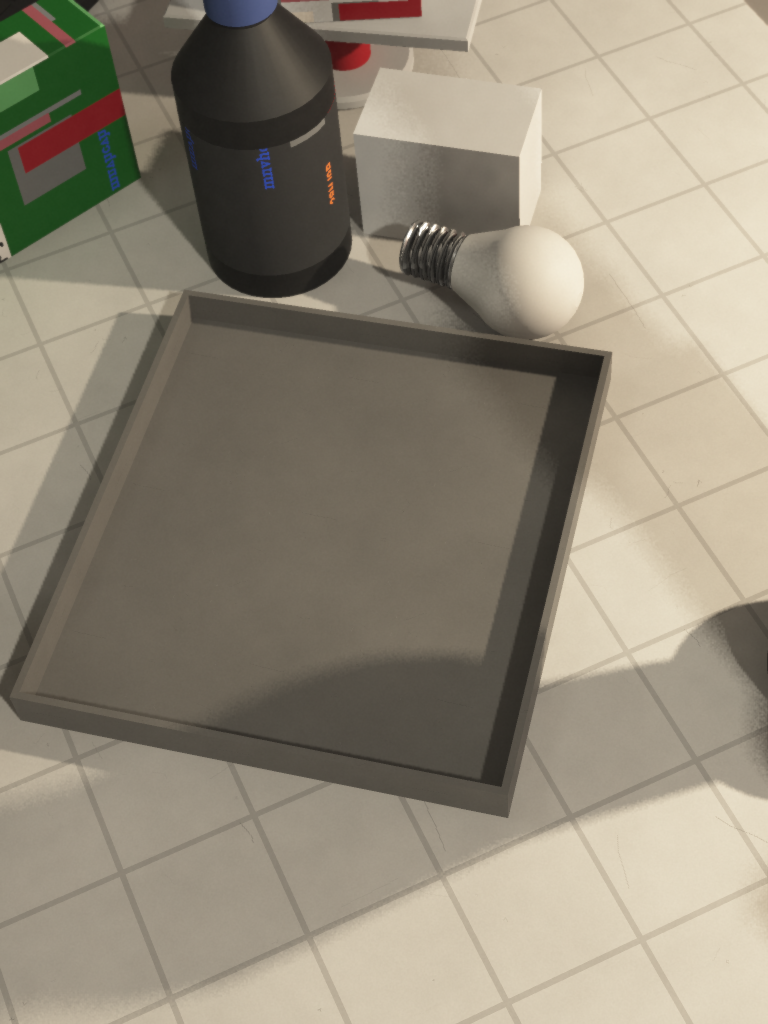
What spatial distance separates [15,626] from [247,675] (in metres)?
0.100

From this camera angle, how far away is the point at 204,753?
2.193 feet

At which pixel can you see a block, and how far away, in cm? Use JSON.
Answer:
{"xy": [447, 153], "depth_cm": 77.4}

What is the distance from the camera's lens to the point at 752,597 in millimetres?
697

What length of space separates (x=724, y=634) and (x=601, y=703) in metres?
0.057

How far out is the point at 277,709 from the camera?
0.678 meters

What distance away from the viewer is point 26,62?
77.4 cm

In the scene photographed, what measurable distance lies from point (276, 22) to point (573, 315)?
18.4 cm

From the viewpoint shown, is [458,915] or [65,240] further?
[65,240]

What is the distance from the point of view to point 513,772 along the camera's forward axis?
0.640 meters

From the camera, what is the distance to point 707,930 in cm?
61.8

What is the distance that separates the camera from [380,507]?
2.398 ft

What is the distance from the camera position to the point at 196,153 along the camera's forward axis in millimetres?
753

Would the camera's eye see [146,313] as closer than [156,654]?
No

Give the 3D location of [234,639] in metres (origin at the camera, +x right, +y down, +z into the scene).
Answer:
(-0.059, 0.050, 0.698)

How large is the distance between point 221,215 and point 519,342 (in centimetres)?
14.2

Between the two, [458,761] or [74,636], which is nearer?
[458,761]

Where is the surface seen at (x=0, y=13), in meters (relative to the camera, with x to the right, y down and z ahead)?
(-0.200, -0.260, 0.923)
